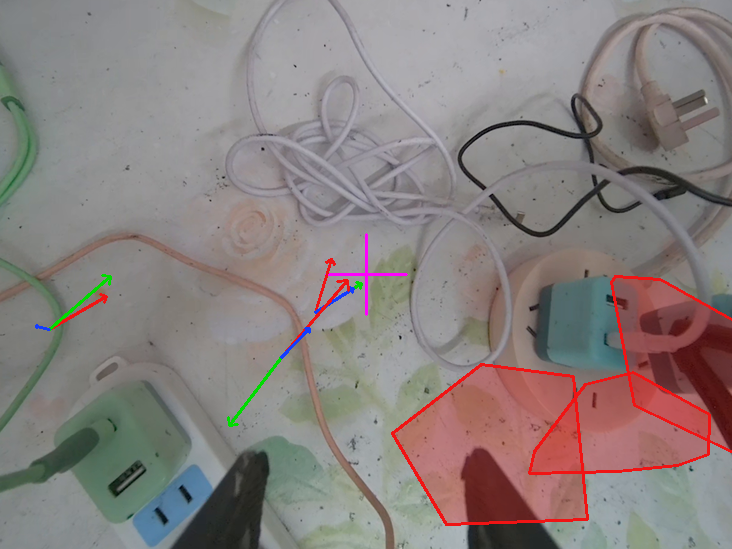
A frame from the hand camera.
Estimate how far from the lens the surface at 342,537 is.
23.5 cm.
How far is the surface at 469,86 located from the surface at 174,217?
21.7 cm.
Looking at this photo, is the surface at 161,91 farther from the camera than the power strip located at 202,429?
Yes.
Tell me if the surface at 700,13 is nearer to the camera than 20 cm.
No.
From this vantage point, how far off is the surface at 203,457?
20.2 cm.
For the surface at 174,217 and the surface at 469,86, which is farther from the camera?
The surface at 469,86.
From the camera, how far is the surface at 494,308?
26.4 cm.
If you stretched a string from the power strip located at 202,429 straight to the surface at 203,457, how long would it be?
1.3 cm.
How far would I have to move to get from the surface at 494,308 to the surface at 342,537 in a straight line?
15.2 cm.
